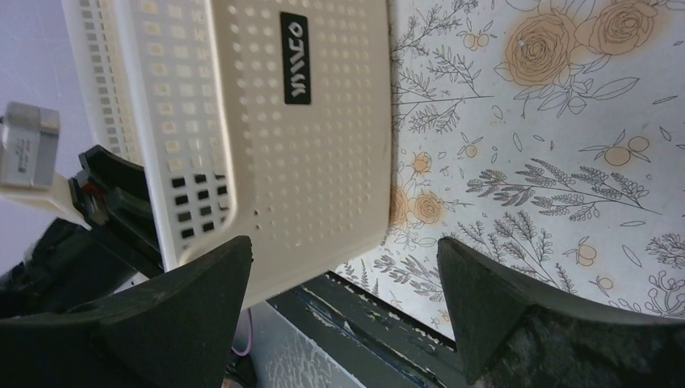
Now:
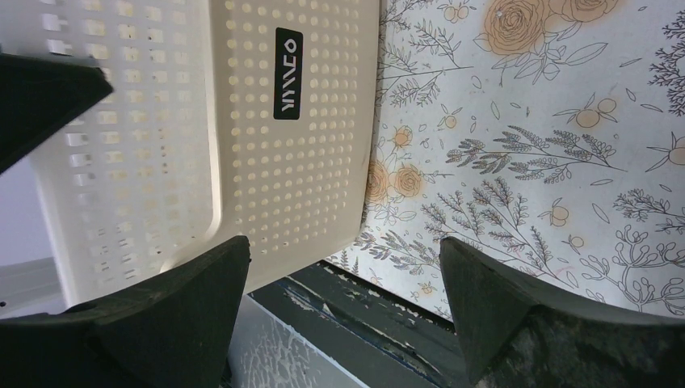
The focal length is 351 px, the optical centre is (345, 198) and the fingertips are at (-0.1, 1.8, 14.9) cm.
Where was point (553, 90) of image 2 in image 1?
[580, 124]
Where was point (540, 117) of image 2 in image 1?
[566, 152]
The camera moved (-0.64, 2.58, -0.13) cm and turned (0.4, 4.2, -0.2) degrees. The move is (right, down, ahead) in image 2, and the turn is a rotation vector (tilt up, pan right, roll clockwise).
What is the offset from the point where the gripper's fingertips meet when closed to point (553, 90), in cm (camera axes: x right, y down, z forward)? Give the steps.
Match in image 1: (580, 124)
Lens distortion: small
With the camera's turn undone = (580, 124) rotated by (-0.4, -4.2, 0.2) degrees = (544, 131)
Disparity in y = 131 - 90 = 41 px
Pixels from centre = 131 - 198 = -67 px
Depth = (focal length * move down - pixels from centre * move ahead) / disparity = (351 * 2.58 - (-67) * (-0.13)) / 41 = (905.58 - 8.71) / 41 = 896.87 / 41 = 21.9 cm
Right of the camera = (x - centre x) * depth / focal length = (553 - 345) * 21.9 / 351 = 13.0 cm
Down from the camera = (y - centre y) * depth / focal length = (90 - 198) * 21.9 / 351 = -6.7 cm
From the fingertips = (right, down, depth) - fingertips = (13.0, -6.7, 21.9) - (-0.1, 1.8, 14.9) = (13.1, -8.5, 7.0) cm
Between the fingers? no
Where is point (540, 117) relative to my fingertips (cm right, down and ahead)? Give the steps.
Match in image 1: (566, 152)
Lens distortion: small
With the camera's turn undone = (566, 152) rotated by (-0.4, -4.2, 0.2) degrees = (532, 157)
Disparity in y = 157 - 117 = 40 px
Pixels from centre = 157 - 198 = -41 px
Depth = (focal length * move down - pixels from centre * move ahead) / disparity = (351 * 2.58 - (-41) * (-0.13)) / 40 = (905.58 - 5.33) / 40 = 900.25 / 40 = 22.5 cm
Right of the camera = (x - centre x) * depth / focal length = (540 - 345) * 22.5 / 351 = 12.5 cm
Down from the camera = (y - centre y) * depth / focal length = (117 - 198) * 22.5 / 351 = -5.2 cm
From the fingertips = (right, down, depth) - fingertips = (12.5, -5.2, 22.5) - (-0.1, 1.8, 14.9) = (12.6, -7.0, 7.6) cm
Between the fingers? no
